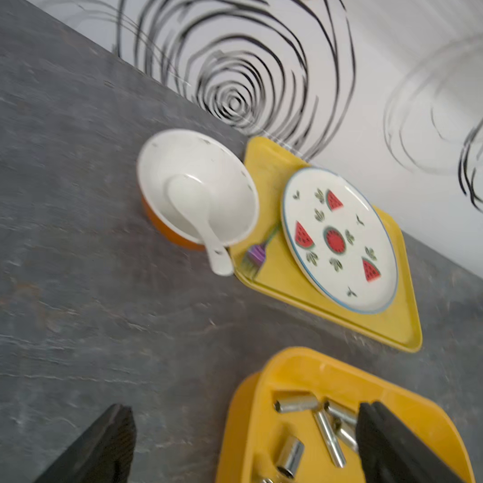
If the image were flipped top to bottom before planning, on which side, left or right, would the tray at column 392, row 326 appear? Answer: right
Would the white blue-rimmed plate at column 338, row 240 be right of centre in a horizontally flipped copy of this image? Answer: no
